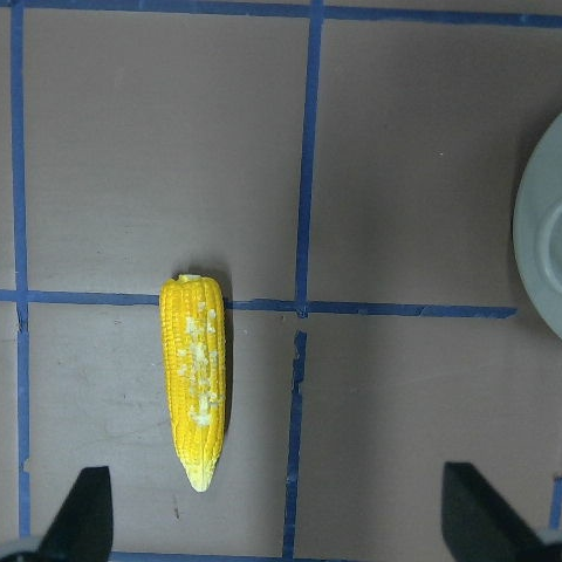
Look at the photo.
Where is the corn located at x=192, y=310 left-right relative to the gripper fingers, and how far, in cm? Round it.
4 cm left
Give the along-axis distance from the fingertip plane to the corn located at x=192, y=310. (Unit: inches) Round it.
about 10 in
